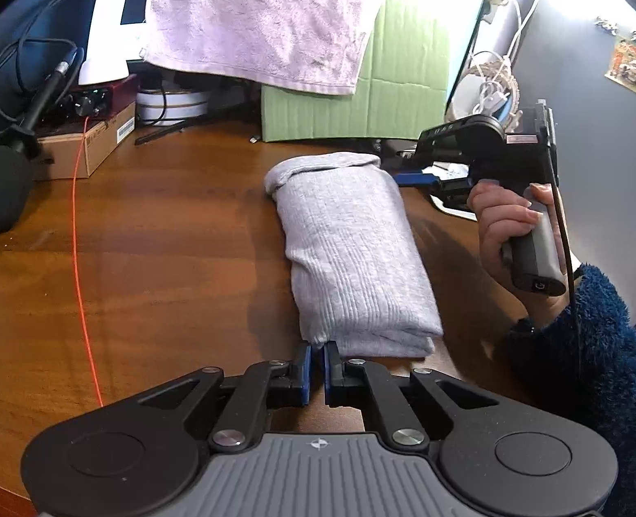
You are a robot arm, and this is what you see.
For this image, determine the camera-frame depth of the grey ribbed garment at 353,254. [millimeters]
191 mm.
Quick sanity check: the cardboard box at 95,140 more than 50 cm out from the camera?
No.
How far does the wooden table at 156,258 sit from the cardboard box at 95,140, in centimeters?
19 cm.
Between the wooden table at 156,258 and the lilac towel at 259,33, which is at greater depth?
The lilac towel.
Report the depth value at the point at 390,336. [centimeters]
17 cm.
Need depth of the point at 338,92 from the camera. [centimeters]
38 cm.
